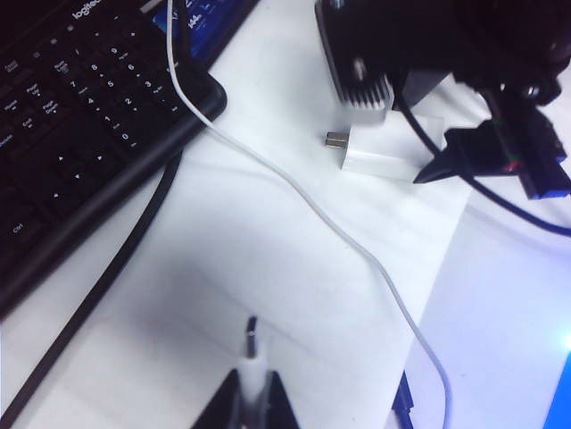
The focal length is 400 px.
How far from the camera would you say the plug at (252, 344) is in centimetres? Format: JSON
=> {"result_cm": 10}
Distance of point (132, 233) from the lens in centimetres? Format: JSON
=> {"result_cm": 29}
How far away does point (205, 75) sit from the point where this was shot in centimetres? Format: JSON
=> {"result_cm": 30}
